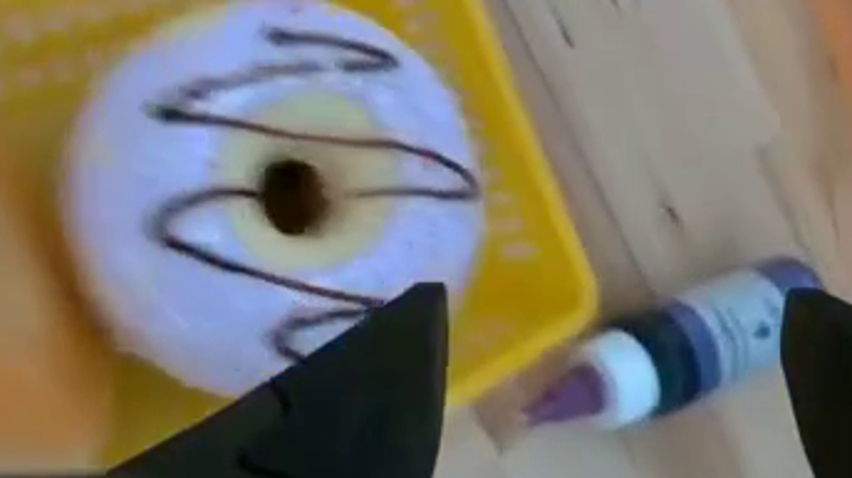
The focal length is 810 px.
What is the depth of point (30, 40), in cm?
15.7
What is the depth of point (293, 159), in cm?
16.1
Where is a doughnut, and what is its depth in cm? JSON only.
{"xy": [276, 204], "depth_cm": 16.3}
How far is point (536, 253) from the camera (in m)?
0.199
